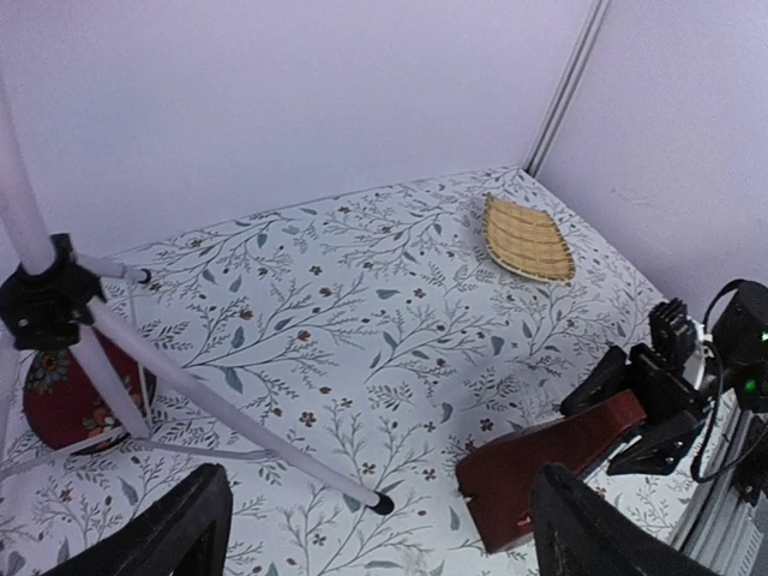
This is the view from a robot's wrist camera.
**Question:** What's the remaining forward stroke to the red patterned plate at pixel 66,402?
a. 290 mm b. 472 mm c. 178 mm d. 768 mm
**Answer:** c

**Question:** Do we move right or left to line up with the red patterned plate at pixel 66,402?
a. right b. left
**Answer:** b

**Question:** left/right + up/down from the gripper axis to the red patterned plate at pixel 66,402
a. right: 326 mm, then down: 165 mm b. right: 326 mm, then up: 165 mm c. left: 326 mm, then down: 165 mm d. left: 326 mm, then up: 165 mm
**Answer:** c

